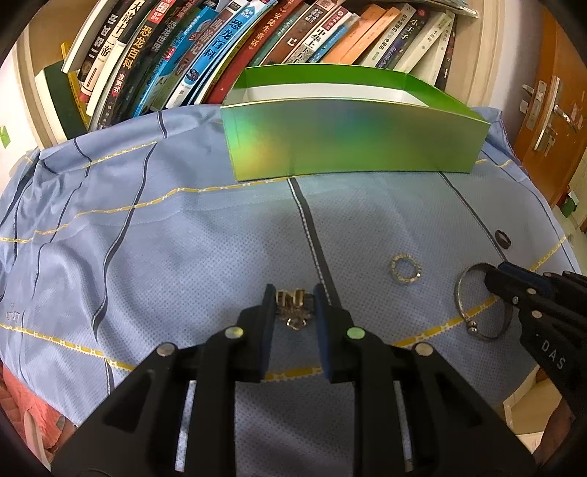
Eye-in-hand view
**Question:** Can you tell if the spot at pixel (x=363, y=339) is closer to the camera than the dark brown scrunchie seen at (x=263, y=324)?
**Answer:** This photo doesn't show any dark brown scrunchie.

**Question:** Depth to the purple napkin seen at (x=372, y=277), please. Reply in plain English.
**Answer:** I can't find the purple napkin in this picture.

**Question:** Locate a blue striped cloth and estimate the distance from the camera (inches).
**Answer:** (x=183, y=257), 5.8 inches

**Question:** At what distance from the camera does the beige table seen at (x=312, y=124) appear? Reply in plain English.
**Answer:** I don't see the beige table anywhere in the frame.

